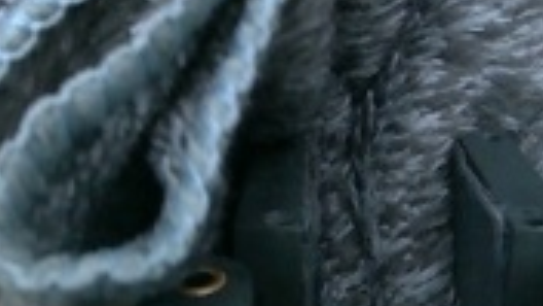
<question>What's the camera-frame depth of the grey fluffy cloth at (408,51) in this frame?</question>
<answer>10.7 centimeters</answer>
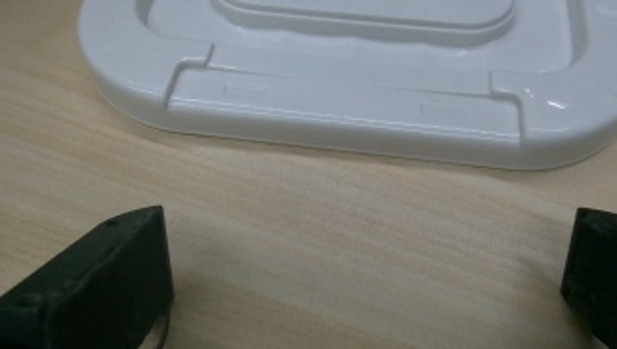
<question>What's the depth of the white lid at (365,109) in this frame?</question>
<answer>11.1 centimeters</answer>
